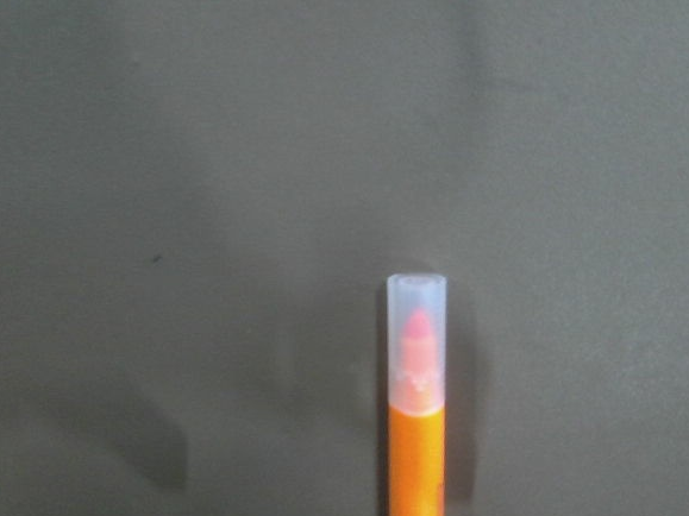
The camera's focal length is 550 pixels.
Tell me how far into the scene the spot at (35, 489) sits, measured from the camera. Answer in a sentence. The camera's distance to the spot at (35, 489) comes out to 174 mm.
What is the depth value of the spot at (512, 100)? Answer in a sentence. From the lens, the spot at (512, 100) is about 147 mm away.
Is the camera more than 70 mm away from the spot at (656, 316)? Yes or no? yes
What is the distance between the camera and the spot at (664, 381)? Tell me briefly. The depth of the spot at (664, 381) is 161 mm.
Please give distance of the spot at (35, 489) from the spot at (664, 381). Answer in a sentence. The distance of the spot at (35, 489) from the spot at (664, 381) is about 194 mm.
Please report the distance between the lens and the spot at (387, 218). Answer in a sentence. The camera's distance to the spot at (387, 218) comes out to 154 mm.
